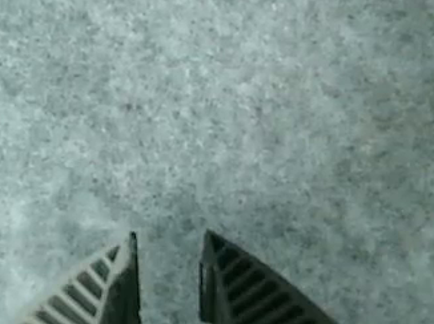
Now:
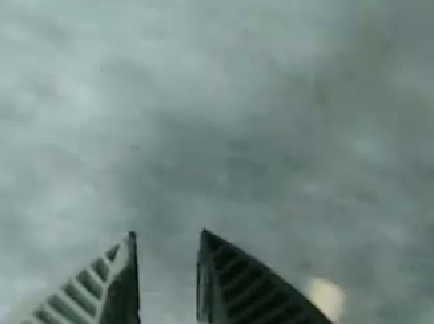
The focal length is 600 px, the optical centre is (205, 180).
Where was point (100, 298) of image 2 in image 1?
on the gripper
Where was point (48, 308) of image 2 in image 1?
on the gripper
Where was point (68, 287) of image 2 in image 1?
on the gripper
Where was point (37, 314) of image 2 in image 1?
on the gripper
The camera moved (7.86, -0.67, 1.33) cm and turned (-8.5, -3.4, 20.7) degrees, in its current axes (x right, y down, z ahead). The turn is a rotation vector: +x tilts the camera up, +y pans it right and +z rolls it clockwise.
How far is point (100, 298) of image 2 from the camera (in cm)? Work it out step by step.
Same point in image 1: it moves with the camera, so can't triangulate
Estimated depth ≈ 10.6 cm
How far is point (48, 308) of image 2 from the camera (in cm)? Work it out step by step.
Same point in image 1: it moves with the camera, so can't triangulate
Estimated depth ≈ 10.3 cm
